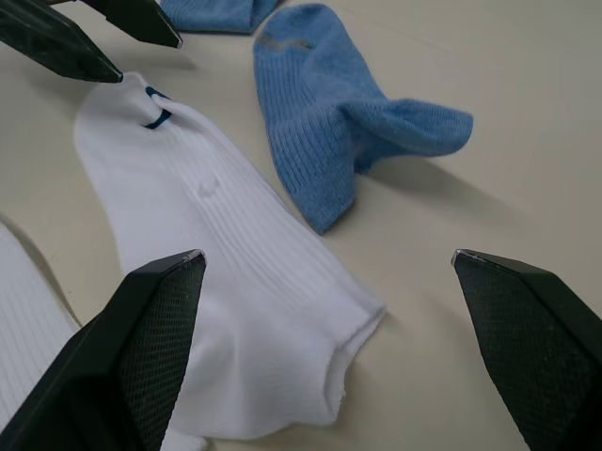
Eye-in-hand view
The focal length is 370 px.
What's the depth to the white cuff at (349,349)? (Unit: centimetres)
That's 13.4 centimetres.
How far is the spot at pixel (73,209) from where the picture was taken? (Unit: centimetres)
It's about 17.9 centimetres away.
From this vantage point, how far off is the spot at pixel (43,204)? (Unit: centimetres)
It's roughly 18.2 centimetres from the lens.
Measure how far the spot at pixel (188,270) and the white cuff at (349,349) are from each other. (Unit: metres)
Just about 0.071 metres.
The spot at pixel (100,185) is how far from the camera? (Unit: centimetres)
I'd say 18.8 centimetres.
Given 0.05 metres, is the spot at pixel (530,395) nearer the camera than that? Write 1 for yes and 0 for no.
0
